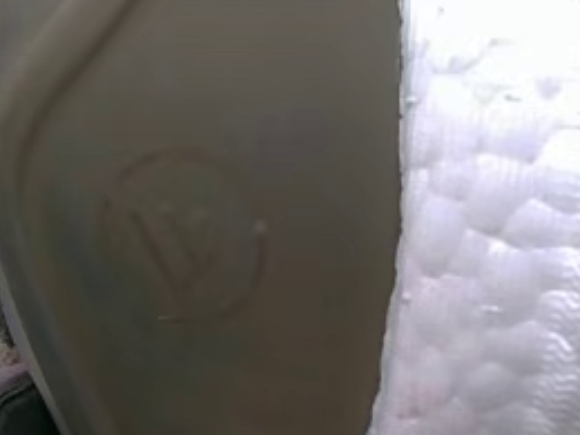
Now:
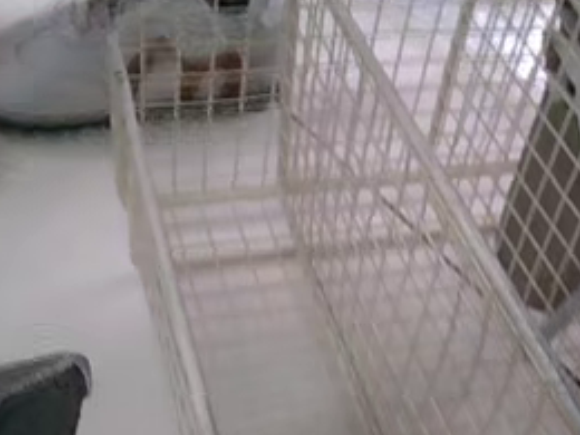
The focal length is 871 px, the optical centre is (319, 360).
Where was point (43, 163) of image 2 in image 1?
out of view
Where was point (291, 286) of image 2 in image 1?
out of view
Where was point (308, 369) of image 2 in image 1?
out of view
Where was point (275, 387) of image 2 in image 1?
out of view
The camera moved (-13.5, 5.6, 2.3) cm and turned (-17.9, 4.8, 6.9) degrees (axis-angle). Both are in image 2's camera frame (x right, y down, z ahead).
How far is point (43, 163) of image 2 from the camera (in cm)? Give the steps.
Match in image 1: out of view, so can't triangulate
Depth ≈ 39.3 cm
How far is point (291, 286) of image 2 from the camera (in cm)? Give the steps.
Match in image 1: out of view, so can't triangulate
Depth ≈ 34.9 cm
